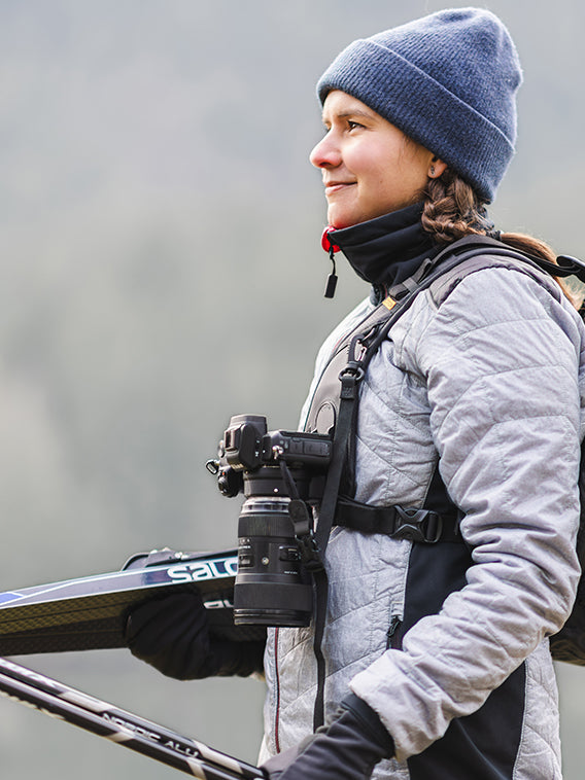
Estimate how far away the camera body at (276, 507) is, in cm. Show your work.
Opposite edges: (262, 415), (238, 625)
Actual size ≈ 21.5 cm
Apparent size = √((262 − 238)² + (625 − 415)²) = 211 px
Focal length ≈ 6450 px
Distance = focal length × actual size / apparent size = 6450 × 21.5 / 211 = 657.2 cm
